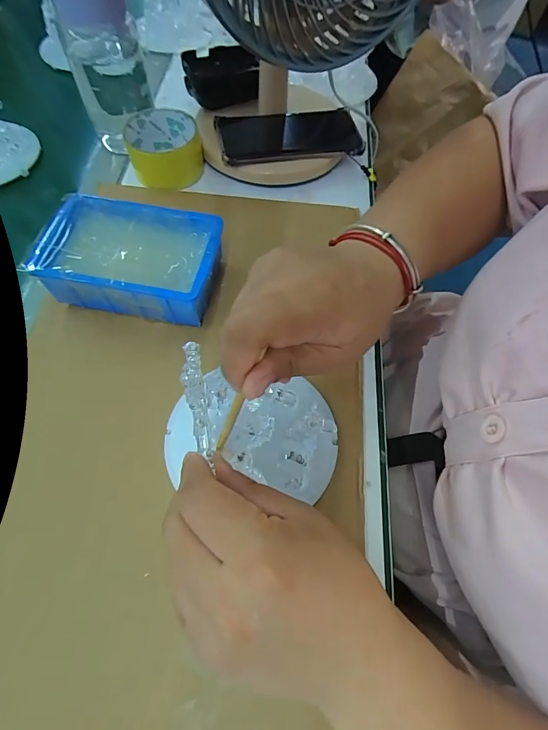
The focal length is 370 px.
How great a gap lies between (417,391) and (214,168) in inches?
13.69

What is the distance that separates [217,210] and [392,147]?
597 mm

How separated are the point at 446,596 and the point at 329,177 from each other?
1.446 ft

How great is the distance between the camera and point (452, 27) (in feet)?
2.36

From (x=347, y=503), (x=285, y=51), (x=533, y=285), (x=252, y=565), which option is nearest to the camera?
(x=252, y=565)

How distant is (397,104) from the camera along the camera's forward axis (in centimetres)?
76.0

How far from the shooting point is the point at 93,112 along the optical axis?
0.41 m

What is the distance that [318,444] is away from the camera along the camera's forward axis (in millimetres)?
277

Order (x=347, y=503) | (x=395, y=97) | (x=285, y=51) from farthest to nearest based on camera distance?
1. (x=395, y=97)
2. (x=285, y=51)
3. (x=347, y=503)

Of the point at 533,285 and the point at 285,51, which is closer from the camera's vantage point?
the point at 533,285

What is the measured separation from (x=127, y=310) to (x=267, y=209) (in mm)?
205

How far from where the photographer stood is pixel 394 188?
0.885 ft

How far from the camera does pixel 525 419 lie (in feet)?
0.60

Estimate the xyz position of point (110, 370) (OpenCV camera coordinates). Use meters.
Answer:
(-0.148, 0.005, 0.332)

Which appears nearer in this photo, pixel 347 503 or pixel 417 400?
pixel 347 503

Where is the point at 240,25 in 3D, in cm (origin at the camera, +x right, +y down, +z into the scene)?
(-2.5, -25.6, 27.5)

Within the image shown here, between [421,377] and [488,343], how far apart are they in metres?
0.16

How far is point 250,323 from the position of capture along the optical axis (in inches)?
5.94

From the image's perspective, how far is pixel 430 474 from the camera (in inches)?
11.90

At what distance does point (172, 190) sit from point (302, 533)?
401mm

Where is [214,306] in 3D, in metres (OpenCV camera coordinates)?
(-0.057, -0.056, 0.351)

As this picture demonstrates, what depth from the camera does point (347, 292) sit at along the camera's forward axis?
168 millimetres

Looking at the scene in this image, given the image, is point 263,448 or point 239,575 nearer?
point 239,575
